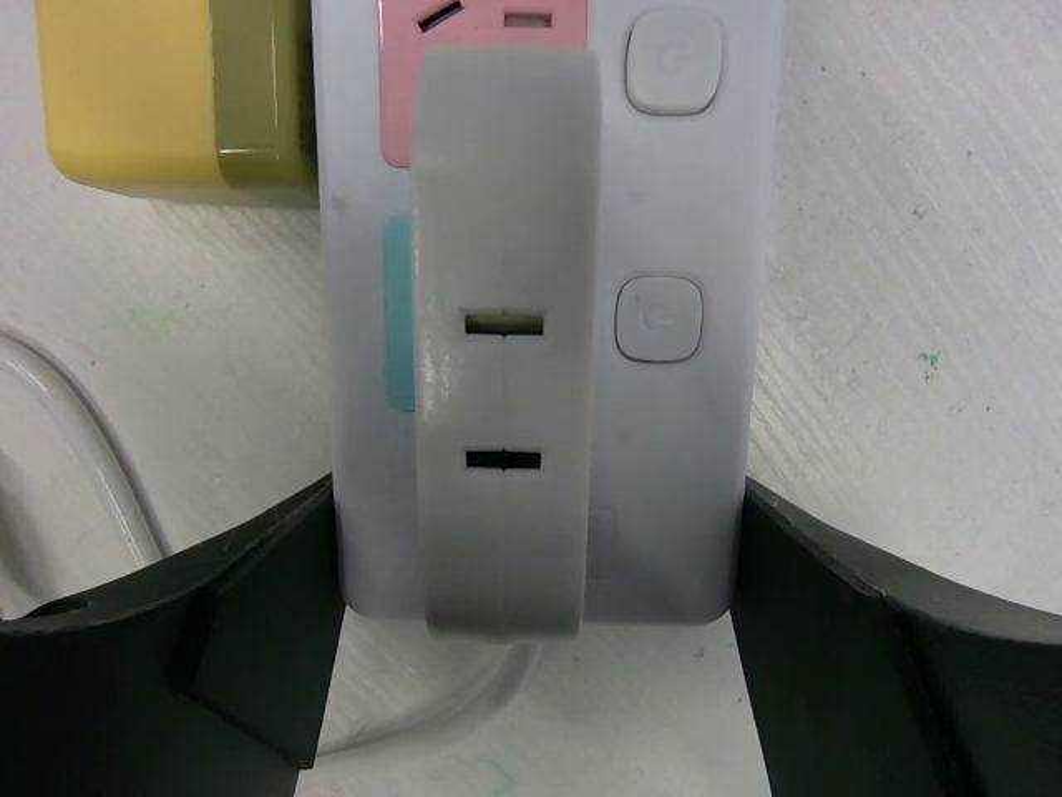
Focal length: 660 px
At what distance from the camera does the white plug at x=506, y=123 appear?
Roughly 85 millimetres from the viewpoint.
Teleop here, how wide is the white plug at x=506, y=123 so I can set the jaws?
Around 24 millimetres across.
